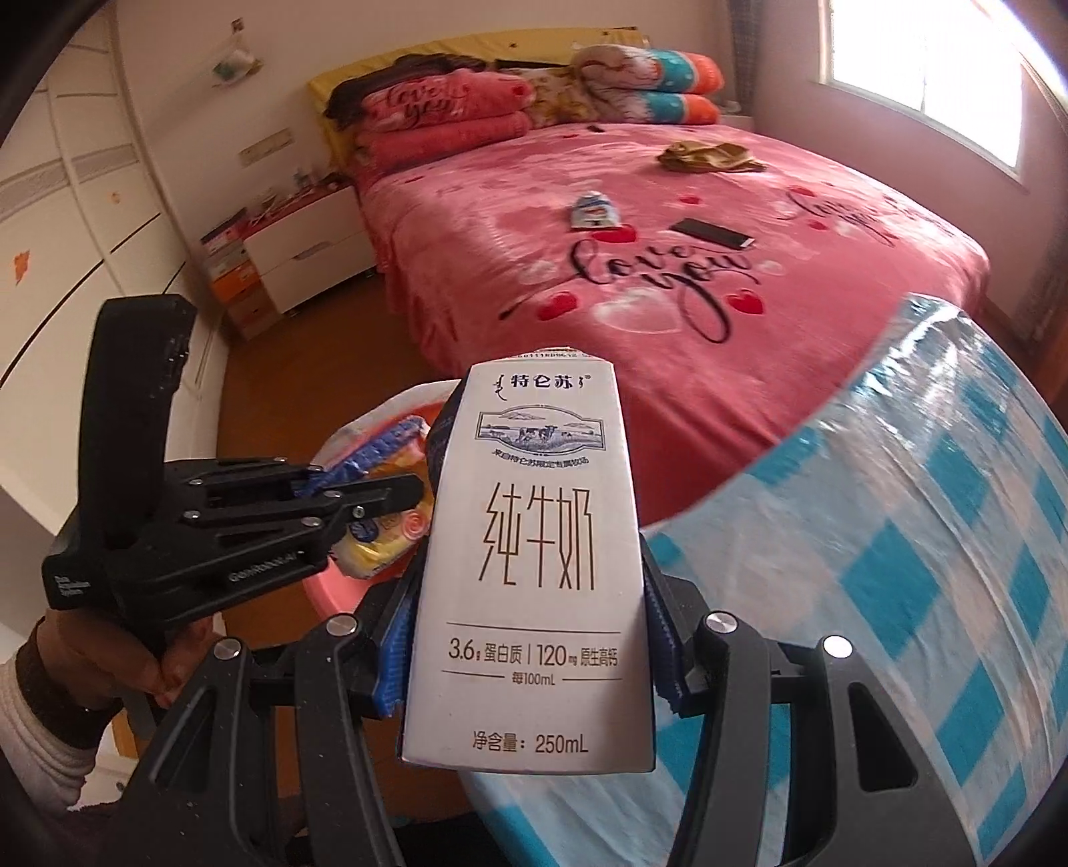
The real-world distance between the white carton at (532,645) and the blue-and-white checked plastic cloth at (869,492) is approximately 7.9in.
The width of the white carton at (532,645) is 2.0in.
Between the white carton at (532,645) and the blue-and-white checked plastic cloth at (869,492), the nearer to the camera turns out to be the white carton.
